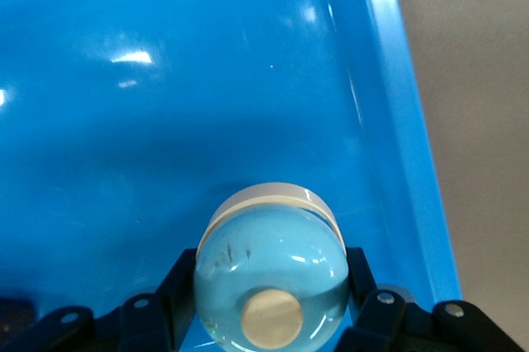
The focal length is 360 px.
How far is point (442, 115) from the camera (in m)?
0.188
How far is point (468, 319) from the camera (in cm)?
9.9
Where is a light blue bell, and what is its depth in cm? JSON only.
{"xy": [272, 275], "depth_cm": 11.5}
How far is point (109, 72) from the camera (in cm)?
18.2
